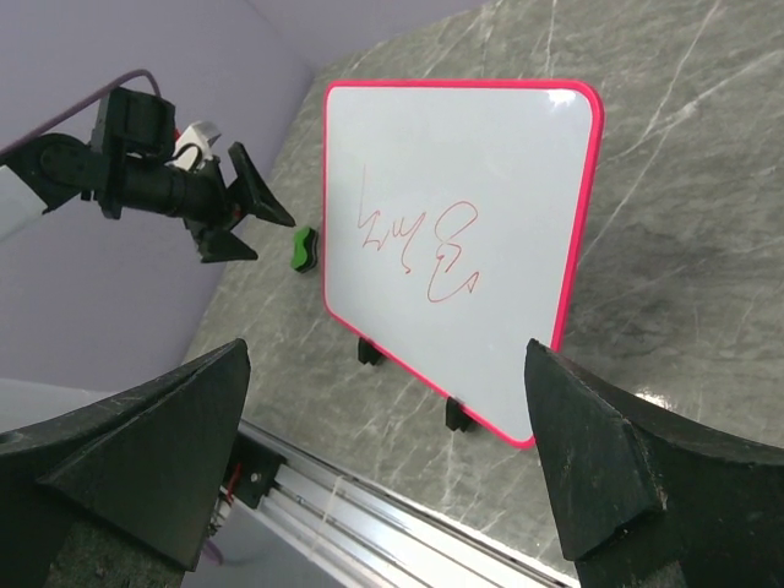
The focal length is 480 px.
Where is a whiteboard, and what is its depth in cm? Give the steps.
Position in the image: (458, 183)
Edge pixels: (459, 400), (463, 81)
Apparent span = √((463 - 459)² + (400 - 81)²) = 319 px
Real span ≈ 27.3 cm
Distance from the camera = focal length · real span / apparent span = 480 · 27.3 / 319 = 41.1 cm
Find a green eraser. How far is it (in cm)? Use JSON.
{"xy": [306, 238], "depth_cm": 74.0}
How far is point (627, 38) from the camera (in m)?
0.54
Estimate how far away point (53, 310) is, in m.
0.74
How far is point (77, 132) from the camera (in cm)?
74.4
